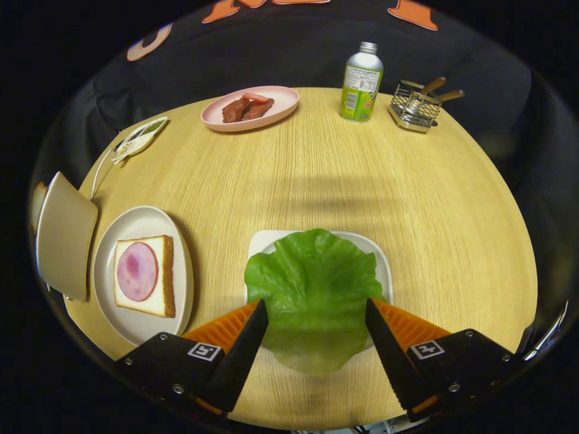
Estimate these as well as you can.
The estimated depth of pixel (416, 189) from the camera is 23.0 cm.
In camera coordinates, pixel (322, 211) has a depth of 22.6 cm.
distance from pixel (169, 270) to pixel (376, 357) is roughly 24.1 cm
